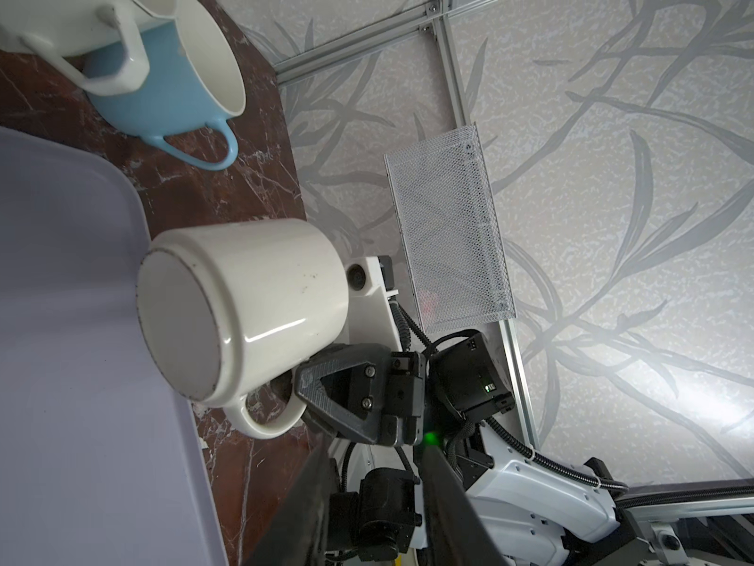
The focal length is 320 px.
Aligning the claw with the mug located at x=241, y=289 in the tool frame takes 56 mm to the left and 25 mm up.
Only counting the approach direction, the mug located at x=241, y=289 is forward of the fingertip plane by 54 mm.
